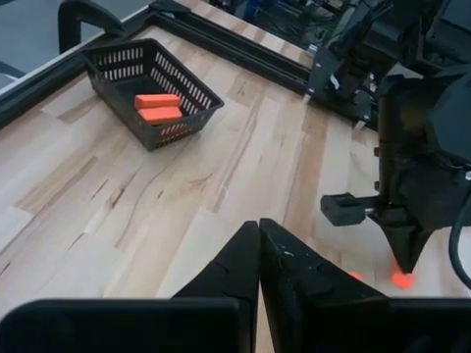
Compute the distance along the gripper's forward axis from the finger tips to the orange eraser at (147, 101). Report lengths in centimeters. 31.7 cm
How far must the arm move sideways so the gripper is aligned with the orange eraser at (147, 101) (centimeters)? 11.9 cm to the left
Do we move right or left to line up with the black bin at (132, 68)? left
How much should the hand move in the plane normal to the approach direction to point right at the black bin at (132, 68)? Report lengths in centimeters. 15.2 cm to the left, then 5.1 cm up
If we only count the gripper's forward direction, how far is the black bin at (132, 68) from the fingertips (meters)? 0.378 m
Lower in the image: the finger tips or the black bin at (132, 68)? the finger tips
